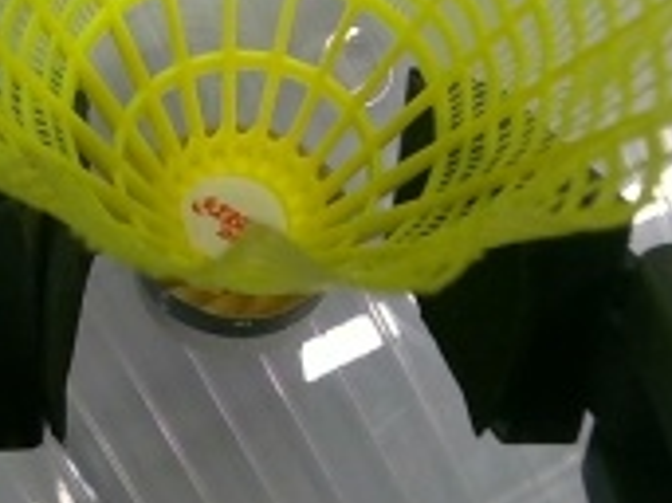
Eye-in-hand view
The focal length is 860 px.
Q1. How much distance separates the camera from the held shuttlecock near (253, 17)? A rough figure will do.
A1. Around 127 millimeters.

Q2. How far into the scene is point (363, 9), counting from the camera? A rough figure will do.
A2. Around 125 millimeters.

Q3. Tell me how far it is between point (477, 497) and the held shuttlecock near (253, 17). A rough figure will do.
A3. Around 95 millimeters.

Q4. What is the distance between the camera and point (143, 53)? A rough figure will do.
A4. Around 125 millimeters.

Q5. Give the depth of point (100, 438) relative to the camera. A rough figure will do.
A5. Around 144 millimeters.

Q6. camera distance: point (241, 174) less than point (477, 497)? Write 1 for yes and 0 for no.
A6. 1

